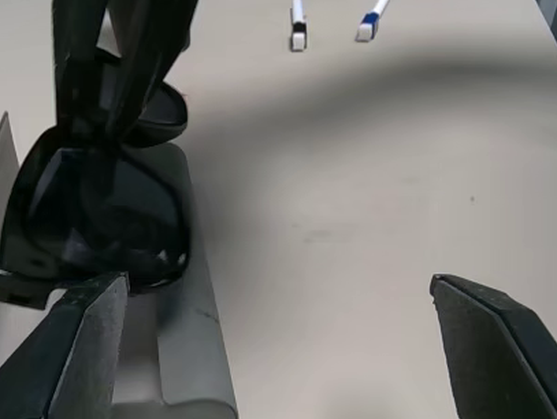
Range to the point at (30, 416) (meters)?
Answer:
0.069 m.
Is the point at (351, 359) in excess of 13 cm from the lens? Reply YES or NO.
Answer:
YES.
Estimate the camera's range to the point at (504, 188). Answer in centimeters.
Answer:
26.6 cm.
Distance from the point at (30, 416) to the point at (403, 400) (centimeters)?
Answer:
13.4 cm.
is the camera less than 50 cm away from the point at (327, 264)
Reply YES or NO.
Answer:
YES.
